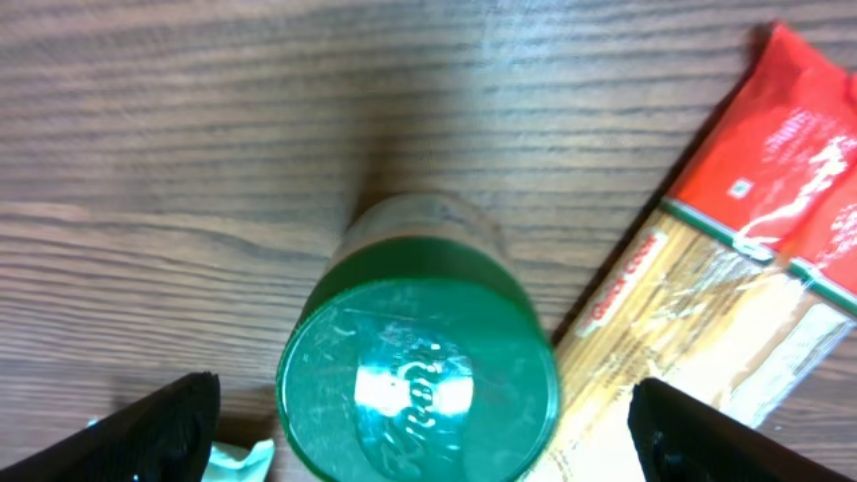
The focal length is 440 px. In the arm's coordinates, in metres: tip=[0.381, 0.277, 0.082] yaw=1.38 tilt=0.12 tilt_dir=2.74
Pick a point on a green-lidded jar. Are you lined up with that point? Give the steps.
Green-lidded jar: pixel (418, 392)
Where the gripper would land: (423, 397)
Offset right in the image ≈ -0.001 m
Offset up in the image ≈ 0.002 m
Image right, in the arm's axes = (cos(yaw), sin(yaw)) = (cos(1.38), sin(1.38)) = (0.190, 0.982)
Image up, in the arm's axes = (-sin(yaw), cos(yaw)) = (-0.982, 0.190)
Move = offset right · image right + offset up · image up = -0.001 · (0.190, 0.982) + 0.002 · (-0.982, 0.190) = (-0.002, -0.001) m
Target = tip + move = (0.381, 0.277) + (-0.002, -0.001) = (0.379, 0.276) m
Distance to move = √((-0.002)² + (-0.001)²) = 0.002 m
Lined up (within 0.02 m)? 0.002 < 0.02, so yes
